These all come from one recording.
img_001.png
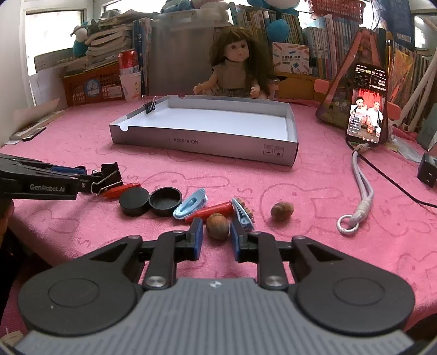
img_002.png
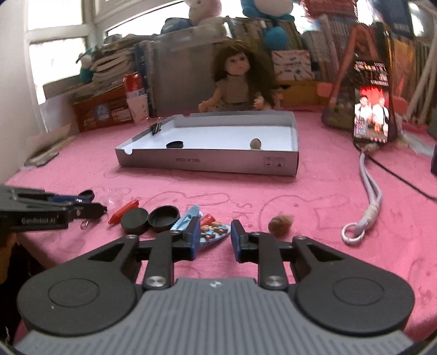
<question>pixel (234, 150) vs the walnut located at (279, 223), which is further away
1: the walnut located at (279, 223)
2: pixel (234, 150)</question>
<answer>2: pixel (234, 150)</answer>
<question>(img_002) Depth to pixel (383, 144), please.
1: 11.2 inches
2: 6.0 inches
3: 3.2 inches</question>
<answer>1: 11.2 inches</answer>
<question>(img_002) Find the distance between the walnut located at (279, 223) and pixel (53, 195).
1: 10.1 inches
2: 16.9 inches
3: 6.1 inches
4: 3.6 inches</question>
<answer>1: 10.1 inches</answer>
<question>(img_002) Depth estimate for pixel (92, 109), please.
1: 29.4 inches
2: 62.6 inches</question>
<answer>1: 29.4 inches</answer>
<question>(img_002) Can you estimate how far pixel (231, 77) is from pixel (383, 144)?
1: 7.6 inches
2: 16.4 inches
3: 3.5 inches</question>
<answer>2: 16.4 inches</answer>
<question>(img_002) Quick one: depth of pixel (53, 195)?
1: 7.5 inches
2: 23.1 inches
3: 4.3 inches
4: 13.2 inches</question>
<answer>1: 7.5 inches</answer>
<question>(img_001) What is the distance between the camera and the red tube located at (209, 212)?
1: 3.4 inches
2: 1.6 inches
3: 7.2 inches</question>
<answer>3: 7.2 inches</answer>
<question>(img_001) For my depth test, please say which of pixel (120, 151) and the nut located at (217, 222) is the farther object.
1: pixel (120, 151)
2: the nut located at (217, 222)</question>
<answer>1: pixel (120, 151)</answer>
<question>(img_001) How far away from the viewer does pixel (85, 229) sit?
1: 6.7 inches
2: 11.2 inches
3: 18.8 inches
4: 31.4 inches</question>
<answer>1: 6.7 inches</answer>
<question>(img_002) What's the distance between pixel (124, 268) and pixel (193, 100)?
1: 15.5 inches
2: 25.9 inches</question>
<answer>2: 25.9 inches</answer>
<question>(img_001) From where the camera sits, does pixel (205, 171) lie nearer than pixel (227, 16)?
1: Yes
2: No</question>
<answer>1: Yes</answer>
